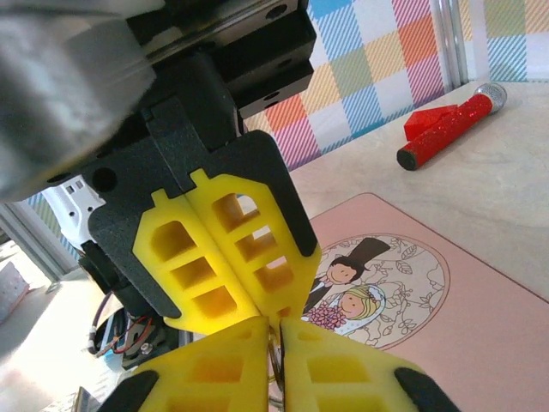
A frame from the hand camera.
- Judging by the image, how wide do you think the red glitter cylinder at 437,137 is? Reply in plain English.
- I'd put it at 39 mm.
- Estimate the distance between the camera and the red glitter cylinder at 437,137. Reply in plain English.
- It's roughly 519 mm from the lens.
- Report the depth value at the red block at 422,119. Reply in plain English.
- Close to 589 mm.
